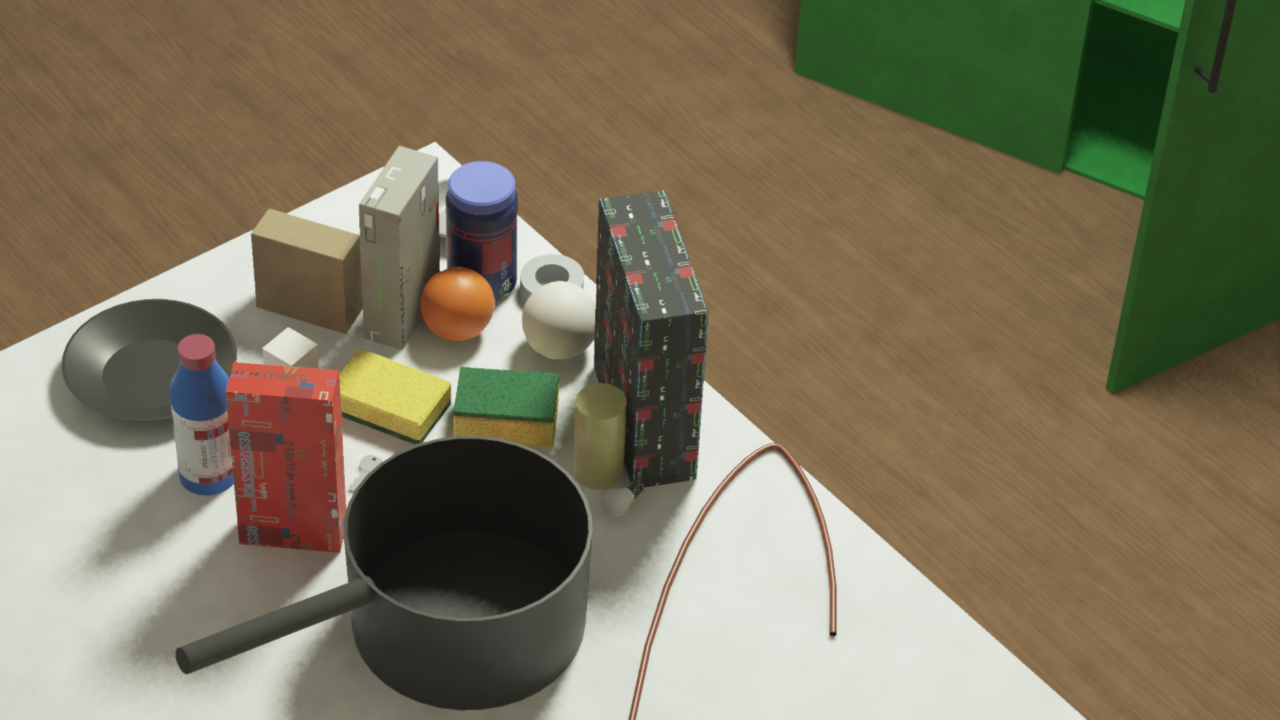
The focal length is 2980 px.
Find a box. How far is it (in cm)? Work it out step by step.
Location: (651, 335)
Endpoints: (646, 486), (655, 191)
Size in pixels = √((655 - 646)² + (486 - 191)²) = 295 px
Real size ≈ 25.5 cm
Distance = focal length · real size / size in pixels = 2980 · 25.5 / 295 = 257.6 cm
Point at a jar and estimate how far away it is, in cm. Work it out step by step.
Location: (483, 224)
Endpoints: (482, 161), (482, 276)
Size in pixels = 276 - 161 = 115 px
Real size ≈ 10.5 cm
Distance = focal length · real size / size in pixels = 2980 · 10.5 / 115 = 272.1 cm
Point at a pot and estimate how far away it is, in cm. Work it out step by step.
Location: (455, 562)
Endpoints: (375, 674), (405, 449)
Size in pixels = √((405 - 375)² + (674 - 449)²) = 227 px
Real size ≈ 18.7 cm
Distance = focal length · real size / size in pixels = 2980 · 18.7 / 227 = 245.5 cm
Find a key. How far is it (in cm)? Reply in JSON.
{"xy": [364, 468], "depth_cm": 258.6}
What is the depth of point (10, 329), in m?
3.913
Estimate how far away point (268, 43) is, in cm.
435.2
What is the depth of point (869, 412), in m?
3.859
